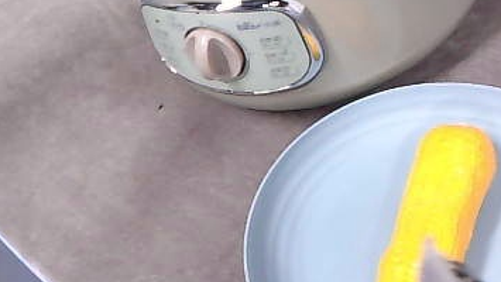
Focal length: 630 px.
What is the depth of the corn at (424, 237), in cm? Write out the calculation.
Physical span ≈ 3.5 cm
Edges: (396, 228), (465, 252)
Span in pixels = √((465 − 396)² + (252 − 228)²) = 73 px
Depth = focal length × physical span / span in pixels = 630 × 3.5 / 73 = 30.2 cm
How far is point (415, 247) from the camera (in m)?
0.32
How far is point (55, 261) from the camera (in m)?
0.44
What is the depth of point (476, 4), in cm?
44.3
